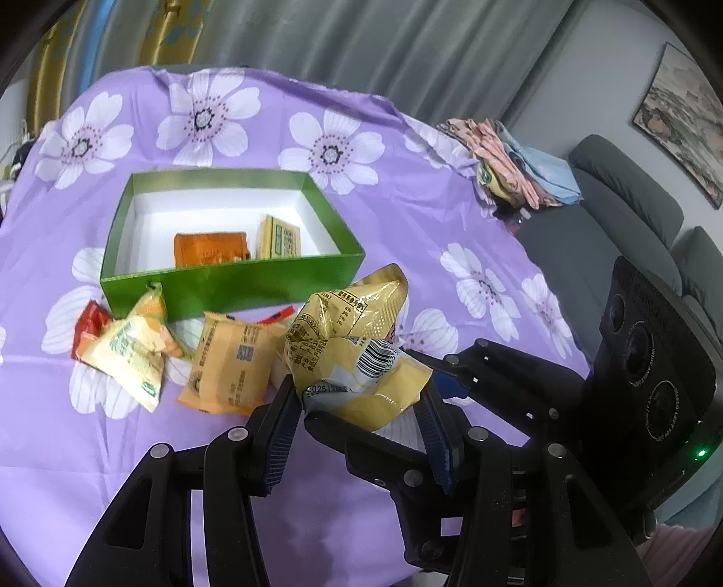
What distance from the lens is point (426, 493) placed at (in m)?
0.075

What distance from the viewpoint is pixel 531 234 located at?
703mm

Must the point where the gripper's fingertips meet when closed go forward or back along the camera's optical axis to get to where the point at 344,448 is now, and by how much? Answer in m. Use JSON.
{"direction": "back", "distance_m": 0.036}

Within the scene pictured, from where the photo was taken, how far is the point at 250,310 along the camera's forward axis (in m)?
0.276

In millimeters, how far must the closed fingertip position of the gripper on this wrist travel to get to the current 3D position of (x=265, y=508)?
136

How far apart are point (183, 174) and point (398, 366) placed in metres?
0.362

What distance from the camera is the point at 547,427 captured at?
10.2 cm

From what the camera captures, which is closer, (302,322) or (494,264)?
(302,322)

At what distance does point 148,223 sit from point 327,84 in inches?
34.91

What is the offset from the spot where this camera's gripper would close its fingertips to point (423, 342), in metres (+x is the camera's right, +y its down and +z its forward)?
(0.081, 0.008, 0.211)

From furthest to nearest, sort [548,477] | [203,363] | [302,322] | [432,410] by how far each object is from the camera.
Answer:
1. [203,363]
2. [302,322]
3. [432,410]
4. [548,477]

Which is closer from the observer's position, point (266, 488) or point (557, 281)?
point (266, 488)

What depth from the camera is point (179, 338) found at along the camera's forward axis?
0.726ft

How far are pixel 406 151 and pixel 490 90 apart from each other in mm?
901

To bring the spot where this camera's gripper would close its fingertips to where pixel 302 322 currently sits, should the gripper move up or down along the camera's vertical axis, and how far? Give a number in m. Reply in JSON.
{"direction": "up", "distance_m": 0.029}

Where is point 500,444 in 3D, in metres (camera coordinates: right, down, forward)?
(0.042, 0.040, 0.068)

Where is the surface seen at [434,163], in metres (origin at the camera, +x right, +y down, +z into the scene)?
(0.185, -0.359, 0.606)

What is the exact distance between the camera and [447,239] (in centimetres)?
59.1

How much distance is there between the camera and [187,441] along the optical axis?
0.555 feet

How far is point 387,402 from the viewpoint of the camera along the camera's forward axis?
9.6 cm

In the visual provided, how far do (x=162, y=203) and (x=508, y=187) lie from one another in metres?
0.823

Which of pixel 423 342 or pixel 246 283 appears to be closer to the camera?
pixel 246 283

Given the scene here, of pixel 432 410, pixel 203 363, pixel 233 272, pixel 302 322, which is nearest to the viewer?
pixel 432 410

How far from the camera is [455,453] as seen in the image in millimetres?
69

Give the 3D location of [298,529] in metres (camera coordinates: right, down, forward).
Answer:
(-0.045, 0.166, 0.156)

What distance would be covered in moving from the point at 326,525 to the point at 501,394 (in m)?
0.164

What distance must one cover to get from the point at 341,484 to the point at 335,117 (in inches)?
25.60
